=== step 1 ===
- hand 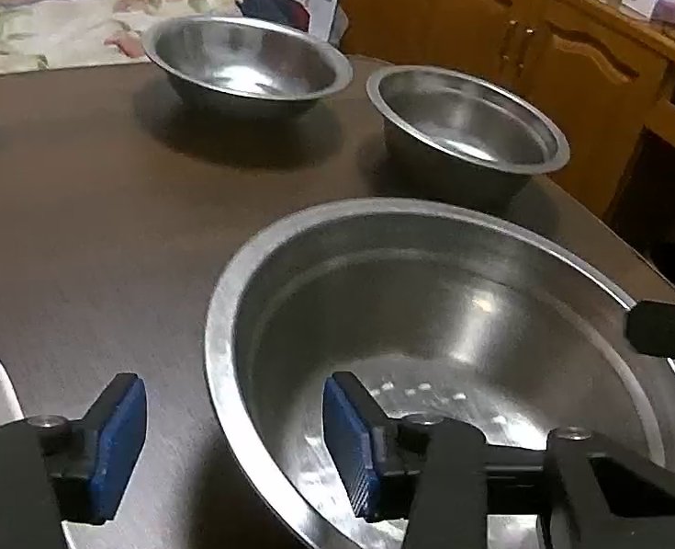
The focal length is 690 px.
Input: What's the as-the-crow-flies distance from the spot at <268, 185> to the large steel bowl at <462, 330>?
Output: Approximately 0.156 m
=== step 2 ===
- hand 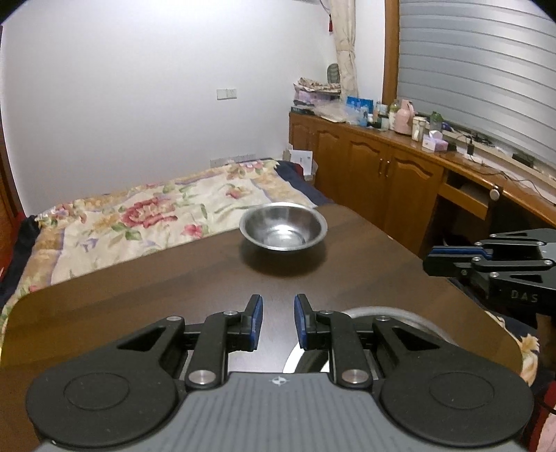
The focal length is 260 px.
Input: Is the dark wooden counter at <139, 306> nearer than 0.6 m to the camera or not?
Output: Yep
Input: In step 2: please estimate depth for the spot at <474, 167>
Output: Approximately 1.044 m
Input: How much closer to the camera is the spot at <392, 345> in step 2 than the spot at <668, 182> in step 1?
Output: 1.360 m
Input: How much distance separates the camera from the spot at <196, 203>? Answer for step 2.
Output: Approximately 1.126 m
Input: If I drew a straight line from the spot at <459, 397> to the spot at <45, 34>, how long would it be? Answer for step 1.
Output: Approximately 1.160 m
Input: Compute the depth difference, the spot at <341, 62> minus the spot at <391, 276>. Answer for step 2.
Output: Approximately 1.375 m
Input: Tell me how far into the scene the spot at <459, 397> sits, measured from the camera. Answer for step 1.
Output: Approximately 0.251 m
